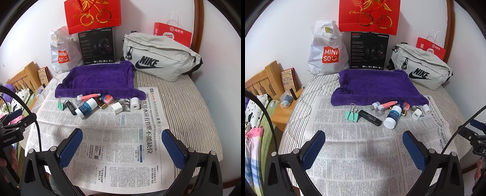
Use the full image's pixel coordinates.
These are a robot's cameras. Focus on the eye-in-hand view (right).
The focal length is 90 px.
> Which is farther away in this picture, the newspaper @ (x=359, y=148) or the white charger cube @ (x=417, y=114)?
white charger cube
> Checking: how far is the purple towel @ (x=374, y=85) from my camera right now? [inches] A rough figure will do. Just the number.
16
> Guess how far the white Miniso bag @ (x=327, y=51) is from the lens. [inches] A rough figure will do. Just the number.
15
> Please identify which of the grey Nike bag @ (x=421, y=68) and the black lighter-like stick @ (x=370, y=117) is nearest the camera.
black lighter-like stick
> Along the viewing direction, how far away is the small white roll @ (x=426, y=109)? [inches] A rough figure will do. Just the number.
12
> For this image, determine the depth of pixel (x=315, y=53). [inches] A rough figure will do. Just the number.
15
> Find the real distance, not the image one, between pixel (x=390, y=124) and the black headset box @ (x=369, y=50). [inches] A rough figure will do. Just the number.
16
